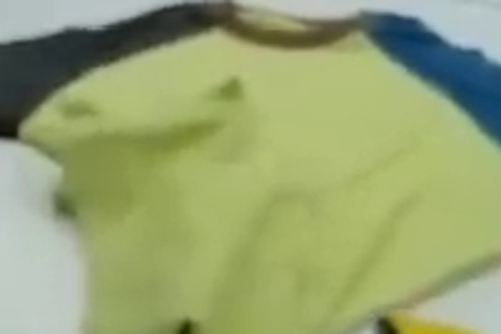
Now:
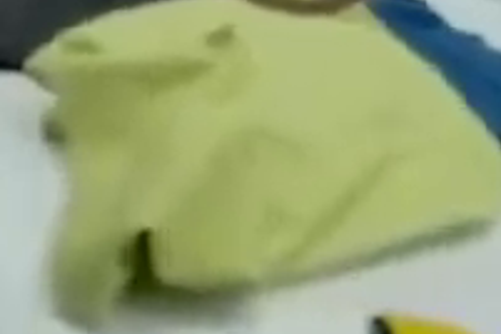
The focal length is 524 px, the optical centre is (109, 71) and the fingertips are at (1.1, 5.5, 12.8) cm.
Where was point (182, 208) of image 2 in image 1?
[210, 279]
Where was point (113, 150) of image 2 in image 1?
[128, 221]
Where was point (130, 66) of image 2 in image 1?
[135, 129]
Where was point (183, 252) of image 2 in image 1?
[220, 329]
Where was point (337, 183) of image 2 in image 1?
[362, 230]
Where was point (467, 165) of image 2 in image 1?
[489, 193]
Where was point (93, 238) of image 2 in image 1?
[123, 321]
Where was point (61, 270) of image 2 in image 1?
out of view
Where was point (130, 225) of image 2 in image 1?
[160, 305]
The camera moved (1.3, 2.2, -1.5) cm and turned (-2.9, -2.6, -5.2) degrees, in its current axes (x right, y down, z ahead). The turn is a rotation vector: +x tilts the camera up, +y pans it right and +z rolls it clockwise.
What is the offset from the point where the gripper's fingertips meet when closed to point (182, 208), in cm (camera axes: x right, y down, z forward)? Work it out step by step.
Same point in image 1: (210, 279)
Lens distortion: too large to triangulate
Estimated depth ≈ 19.2 cm
Right of the camera ≈ 2.8 cm
Down from the camera ≈ 5.2 cm
From the fingertips = (right, down, depth) - fingertips = (2.8, 5.2, 19.2) - (1.1, 5.5, 12.8) = (1.7, -0.3, 6.4) cm
Would closing now pinch that exact spot? no
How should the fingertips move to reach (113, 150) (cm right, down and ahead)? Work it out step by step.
Same point in image 1: (128, 221)
Lens distortion: too large to triangulate
Estimated depth ≈ 26.9 cm
Right of the camera = (x - centre x) × depth / focal length = (113 - 109) × 26.9 / 524 = 0.2 cm
Down from the camera = (y - centre y) × depth / focal length = (150 - 71) × 26.9 / 524 = 4.1 cm
From the fingertips = (right, down, depth) - fingertips = (0.2, 4.1, 26.9) - (1.1, 5.5, 12.8) = (-0.9, -1.4, 14.1) cm
Would closing now pinch that exact spot? no
